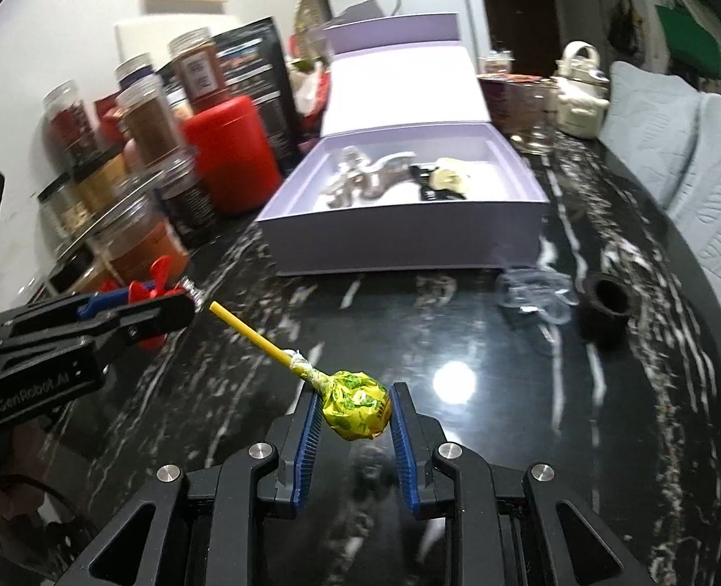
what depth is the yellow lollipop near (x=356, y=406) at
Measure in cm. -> 10.2cm
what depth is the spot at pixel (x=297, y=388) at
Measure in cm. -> 18.5cm
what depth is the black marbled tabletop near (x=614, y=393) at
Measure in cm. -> 13.2cm
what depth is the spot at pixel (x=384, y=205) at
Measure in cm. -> 20.8cm
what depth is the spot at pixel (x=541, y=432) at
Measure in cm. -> 13.3cm
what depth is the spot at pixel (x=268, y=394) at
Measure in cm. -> 18.5cm
